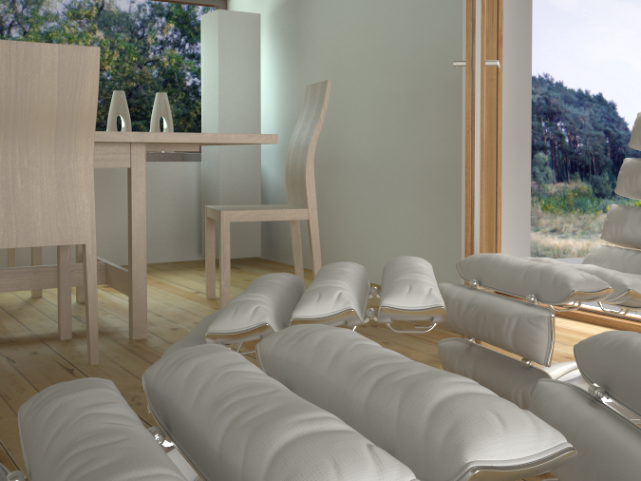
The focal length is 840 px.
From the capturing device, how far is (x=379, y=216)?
4401 mm

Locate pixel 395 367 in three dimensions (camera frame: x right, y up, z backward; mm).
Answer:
(85, -142, -956)

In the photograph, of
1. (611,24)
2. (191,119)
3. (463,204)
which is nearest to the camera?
(463,204)

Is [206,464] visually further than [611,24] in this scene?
No

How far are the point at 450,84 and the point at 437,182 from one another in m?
0.47

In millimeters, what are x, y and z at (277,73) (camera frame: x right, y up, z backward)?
(-270, 1054, -5303)

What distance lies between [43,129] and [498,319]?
153cm

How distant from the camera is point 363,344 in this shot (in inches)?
42.0

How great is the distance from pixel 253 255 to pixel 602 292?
3445mm

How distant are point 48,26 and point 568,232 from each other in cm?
1482

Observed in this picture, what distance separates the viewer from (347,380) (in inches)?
39.1

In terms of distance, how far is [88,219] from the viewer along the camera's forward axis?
2.79 meters

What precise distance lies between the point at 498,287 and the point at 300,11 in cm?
318

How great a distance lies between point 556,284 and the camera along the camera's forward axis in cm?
203

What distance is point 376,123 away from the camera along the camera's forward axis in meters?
4.38

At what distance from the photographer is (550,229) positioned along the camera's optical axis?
18.2 meters

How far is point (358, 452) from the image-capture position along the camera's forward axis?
2.44 ft

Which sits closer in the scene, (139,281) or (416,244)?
(139,281)

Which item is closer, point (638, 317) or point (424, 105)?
point (638, 317)

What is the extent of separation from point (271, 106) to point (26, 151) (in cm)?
285

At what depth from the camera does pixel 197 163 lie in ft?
18.0

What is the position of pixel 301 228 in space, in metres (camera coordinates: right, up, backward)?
(-0.11, 0.07, -5.14)

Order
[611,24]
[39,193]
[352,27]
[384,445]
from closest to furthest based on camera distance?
1. [384,445]
2. [39,193]
3. [352,27]
4. [611,24]
